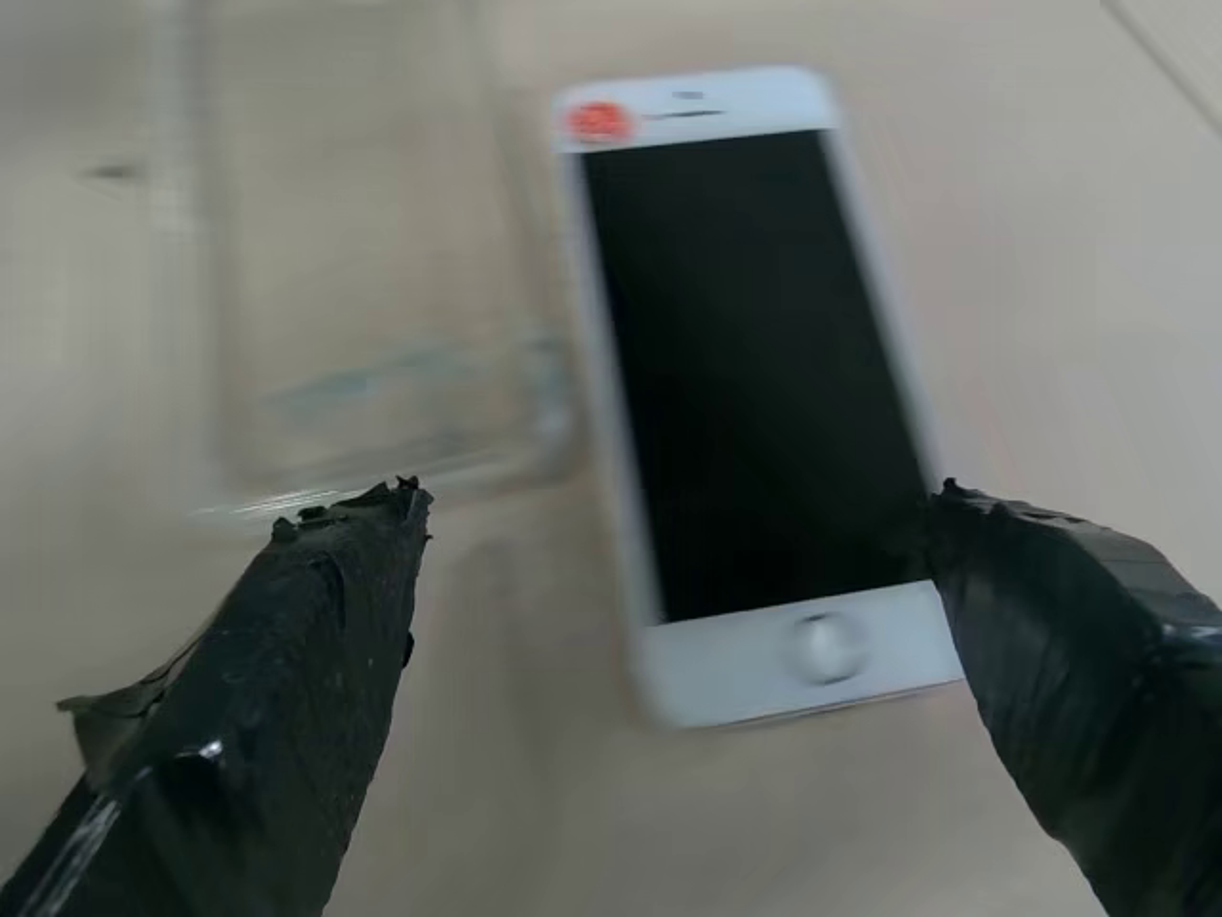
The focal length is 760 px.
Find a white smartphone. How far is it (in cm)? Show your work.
Pixel: (684, 170)
Opposite edges: (595, 413), (906, 364)
Size in the image = √((906 − 595)² + (413 − 364)²) = 315 px
Real size ≈ 5.2 cm
Depth = focal length × real size / size in the image = 760 × 5.2 / 315 = 12.5 cm
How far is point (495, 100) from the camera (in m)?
0.14
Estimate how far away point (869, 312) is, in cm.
12.9
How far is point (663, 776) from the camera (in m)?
0.10
